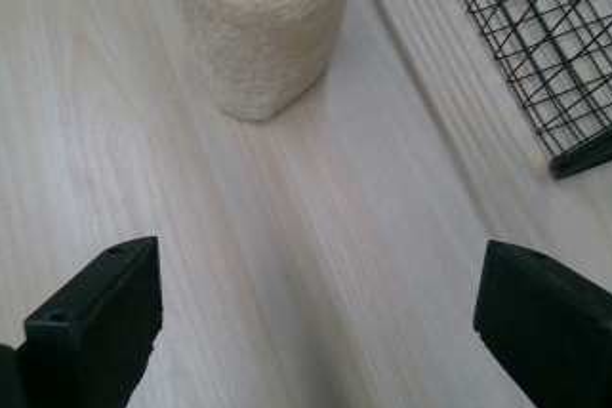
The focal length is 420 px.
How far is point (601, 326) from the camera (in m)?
0.064
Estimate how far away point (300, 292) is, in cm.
16.8
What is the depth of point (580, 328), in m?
0.068
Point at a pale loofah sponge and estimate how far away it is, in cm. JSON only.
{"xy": [262, 42], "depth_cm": 13.5}
